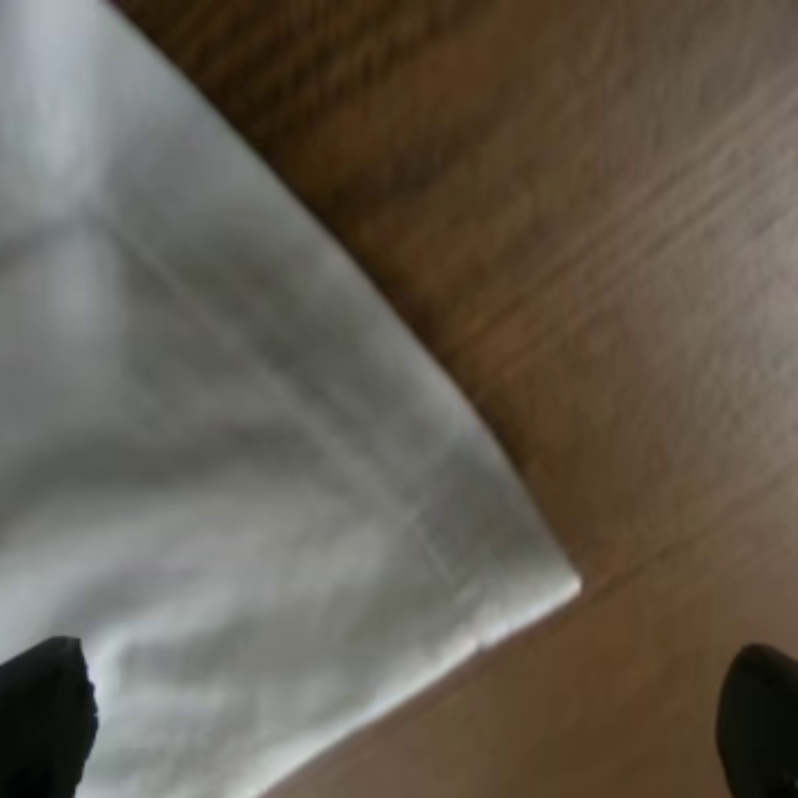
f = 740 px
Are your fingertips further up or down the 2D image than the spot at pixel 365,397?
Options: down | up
down
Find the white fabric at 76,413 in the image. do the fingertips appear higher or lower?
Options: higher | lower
lower
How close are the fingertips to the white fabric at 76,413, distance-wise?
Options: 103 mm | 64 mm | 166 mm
64 mm
